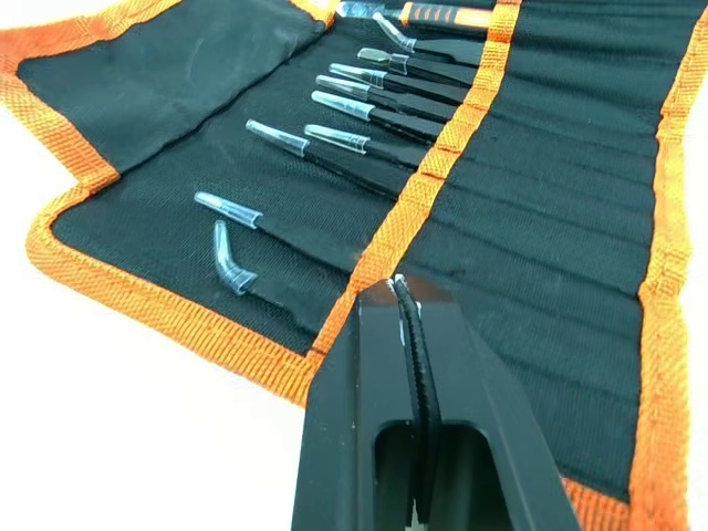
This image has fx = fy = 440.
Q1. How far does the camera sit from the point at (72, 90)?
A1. 141 mm.

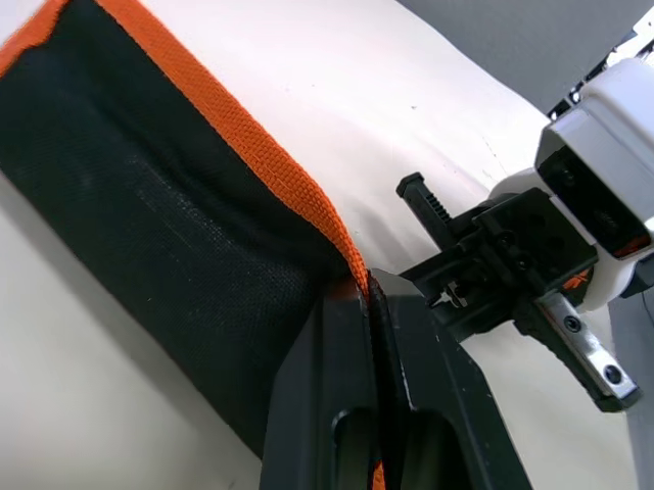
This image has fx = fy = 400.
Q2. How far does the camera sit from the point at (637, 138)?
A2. 103 mm.

